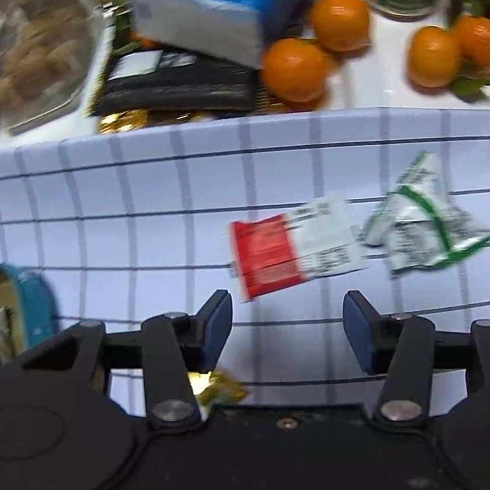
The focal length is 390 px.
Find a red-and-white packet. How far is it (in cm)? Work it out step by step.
Pixel: (295, 247)
Edge pixels: (234, 263), (352, 230)
Span in the image = √((352 − 234)² + (263 − 230)²) = 123 px
True span ≈ 7.2 cm
Depth = focal length × true span / span in the image = 390 × 7.2 / 123 = 22.8 cm
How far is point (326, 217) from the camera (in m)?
0.225
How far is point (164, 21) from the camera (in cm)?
23.2
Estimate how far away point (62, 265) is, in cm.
24.4
